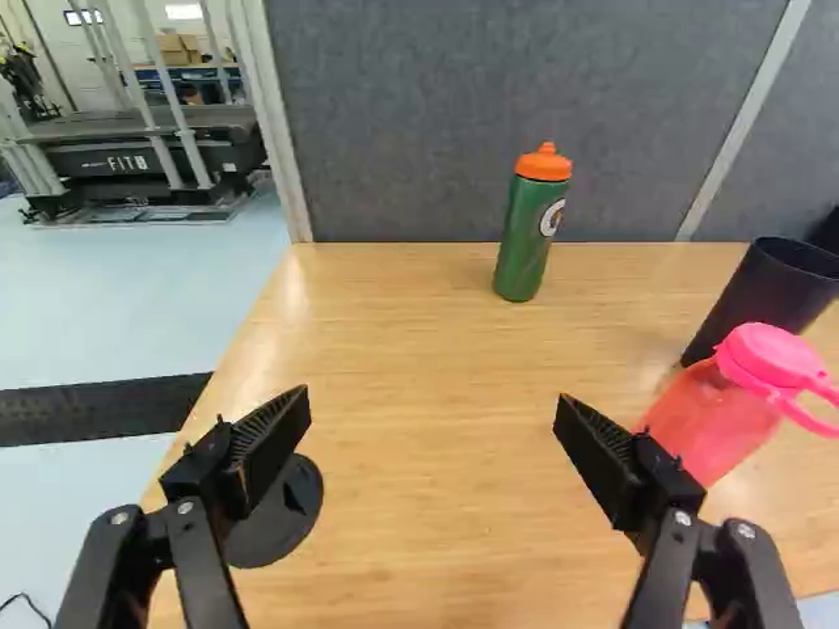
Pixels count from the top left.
<question>Can you tell how far the bench is from the camera?</question>
<answer>32.6 cm.</answer>
<question>how wide the green bottle @ (526, 241) is?</question>
<answer>7.4 cm.</answer>
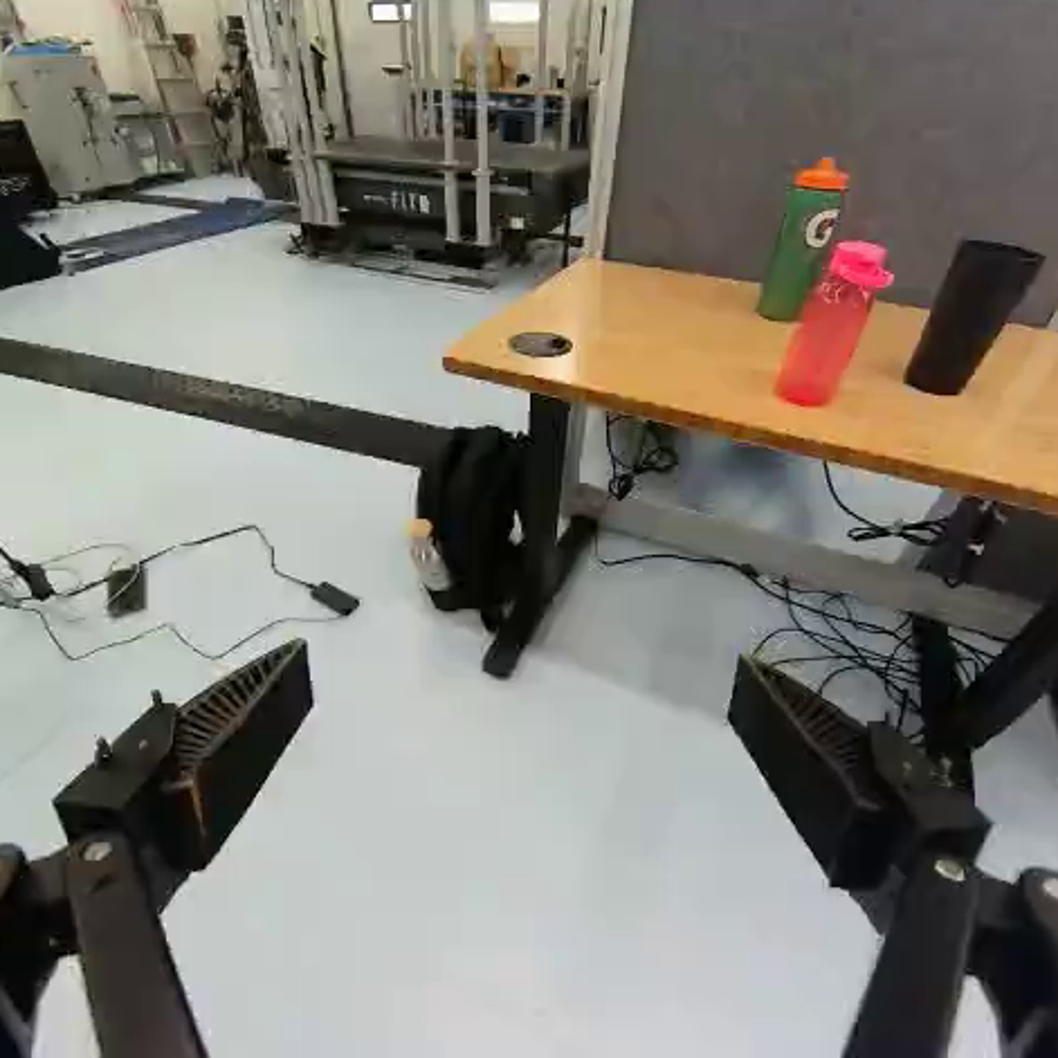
<question>Can you tell how far the green bottle @ (805, 248) is from the camera?</question>
<answer>81.2 cm.</answer>
<question>how wide the pink bottle @ (836, 324) is?</question>
<answer>7.2 cm.</answer>
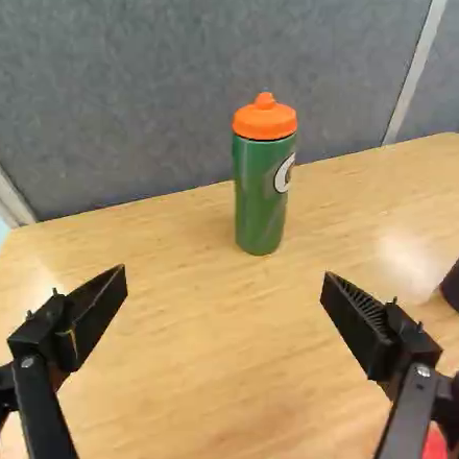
<question>Can you tell how far the wooden table is from the camera?</question>
<answer>26.3 cm.</answer>
